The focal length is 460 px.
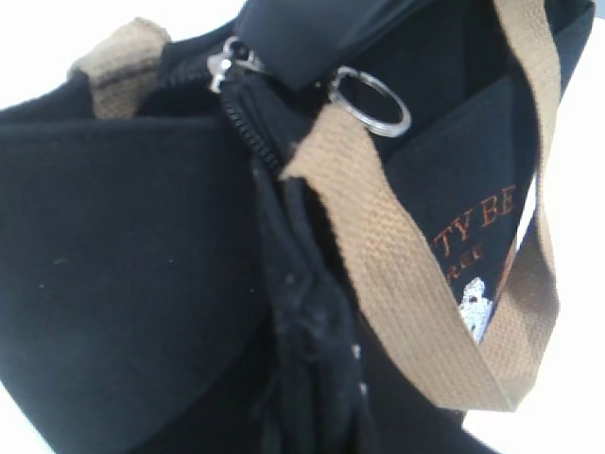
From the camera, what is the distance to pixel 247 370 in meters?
0.084

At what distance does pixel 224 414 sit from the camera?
7.1 centimetres

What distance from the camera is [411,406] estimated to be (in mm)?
74

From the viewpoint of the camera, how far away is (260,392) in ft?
0.252

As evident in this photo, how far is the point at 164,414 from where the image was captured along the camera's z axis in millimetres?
111

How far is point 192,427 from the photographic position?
0.067m
